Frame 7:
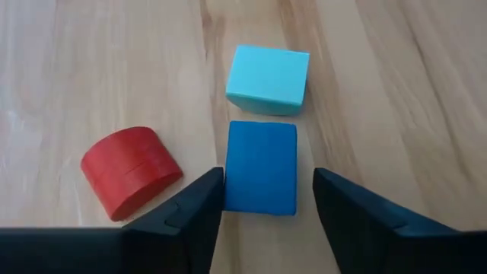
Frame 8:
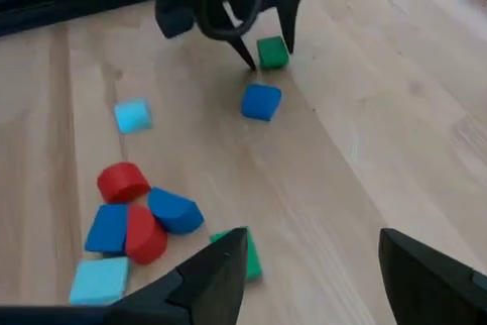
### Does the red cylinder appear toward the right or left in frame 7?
Left.

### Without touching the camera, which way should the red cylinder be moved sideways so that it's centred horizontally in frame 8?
Right.

